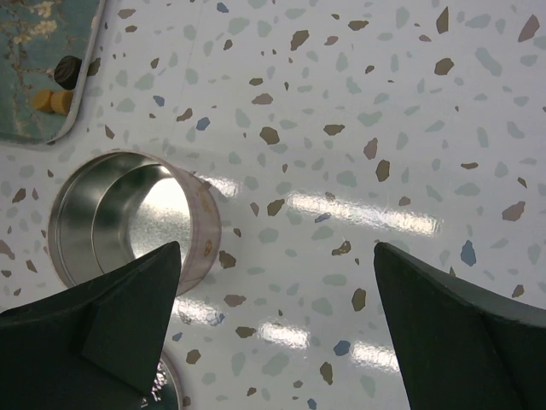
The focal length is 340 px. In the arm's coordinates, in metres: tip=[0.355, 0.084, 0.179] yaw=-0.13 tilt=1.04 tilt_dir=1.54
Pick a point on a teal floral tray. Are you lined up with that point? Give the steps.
Teal floral tray: pixel (40, 32)
Going straight down, the gripper lands at: (308, 256)
Offset right in the image ≈ -0.298 m
Offset up in the image ≈ 0.251 m
Image right, in the arm's axes = (cos(yaw), sin(yaw)) = (cos(-0.13), sin(-0.13)) = (0.992, -0.130)
Image up, in the arm's axes = (-sin(yaw), cos(yaw)) = (0.130, 0.992)
Move = offset right × image right + offset up × image up = -0.298 × (0.992, -0.130) + 0.251 × (0.130, 0.992) = (-0.263, 0.288) m
Target = tip + move = (0.355, 0.084) + (-0.263, 0.288) = (0.092, 0.372) m
Length of the move = √((-0.263)² + 0.288²) = 0.390 m
Lined up (within 0.02 m)? 0.390 ≥ 0.02, so no
